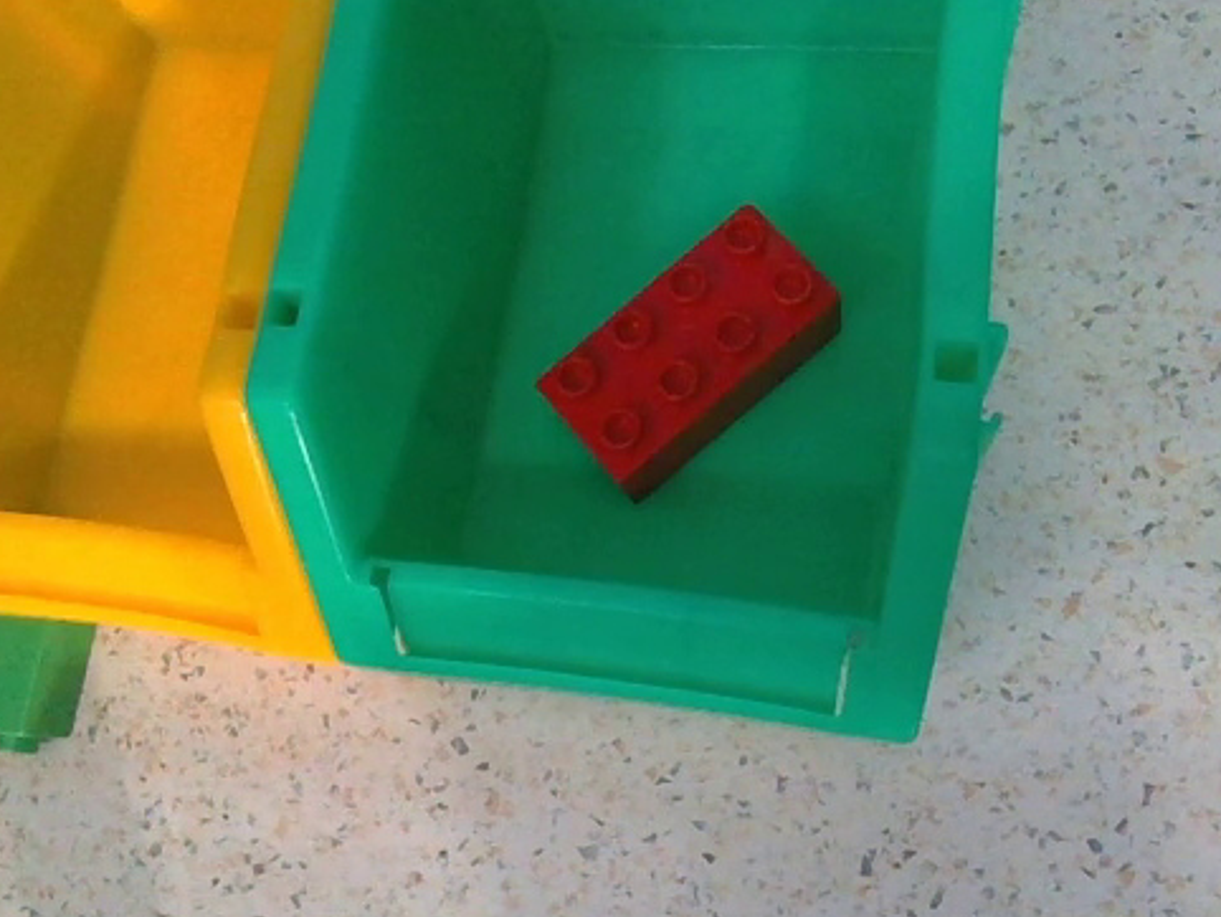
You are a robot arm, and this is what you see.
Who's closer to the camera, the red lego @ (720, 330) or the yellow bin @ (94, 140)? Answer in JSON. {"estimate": "red lego"}
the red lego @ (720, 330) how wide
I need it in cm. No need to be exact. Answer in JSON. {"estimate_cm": 3}
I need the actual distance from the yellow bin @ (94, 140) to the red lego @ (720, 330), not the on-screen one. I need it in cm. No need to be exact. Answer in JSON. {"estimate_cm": 19}
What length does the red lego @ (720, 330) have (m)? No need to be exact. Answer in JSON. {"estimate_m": 0.06}
